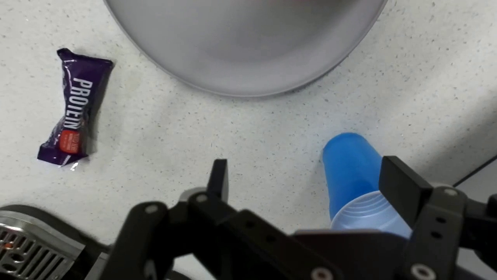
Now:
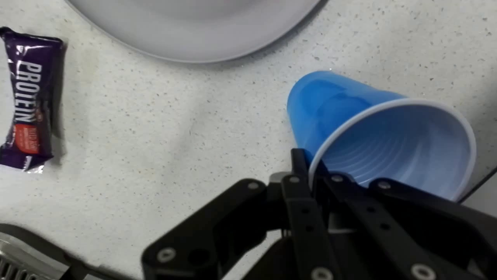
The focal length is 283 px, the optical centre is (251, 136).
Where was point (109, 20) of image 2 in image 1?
[160, 52]
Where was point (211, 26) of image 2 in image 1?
[246, 67]
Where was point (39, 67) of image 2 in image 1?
[90, 83]
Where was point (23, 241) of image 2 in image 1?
[45, 223]
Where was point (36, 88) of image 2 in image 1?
[85, 101]
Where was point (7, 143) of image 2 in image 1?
[49, 141]
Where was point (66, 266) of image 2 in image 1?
[83, 245]
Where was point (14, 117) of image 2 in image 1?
[62, 124]
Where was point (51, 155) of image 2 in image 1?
[86, 155]
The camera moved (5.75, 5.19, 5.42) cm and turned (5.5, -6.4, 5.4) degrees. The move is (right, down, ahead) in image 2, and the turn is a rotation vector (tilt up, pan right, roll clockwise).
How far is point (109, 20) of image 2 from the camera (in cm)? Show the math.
Match in image 1: (160, 52)
Lens distortion: small
Without the rotation = (160, 52) rotated by (-5.5, 6.4, -5.4) degrees = (190, 90)
Disparity in x = 190 − 109 = 81 px
Pixels from centre = 190 − 251 = -61 px
Depth = (focal length × move right − pixels from centre × move ahead) ÷ disparity = (283 × 5.75 − (-61) × 5.42) ÷ 81 = (1627.25 − (-330.62)) ÷ 81 = 1957.87 ÷ 81 = 24.2 cm
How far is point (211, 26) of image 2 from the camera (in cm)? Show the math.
Match in image 1: (246, 67)
Lens distortion: small
Without the rotation = (246, 67) rotated by (-5.5, 6.4, -5.4) degrees = (272, 94)
Disparity in y = 94 − 26 = 68 px
Pixels from centre = 94 − 136 = -42 px
Depth = (focal length × move down − pixels from centre × move ahead) ÷ disparity = (283 × 5.19 − (-42) × 5.42) ÷ 68 = (1468.77 − (-227.64)) ÷ 68 = 1696.41 ÷ 68 = 24.9 cm
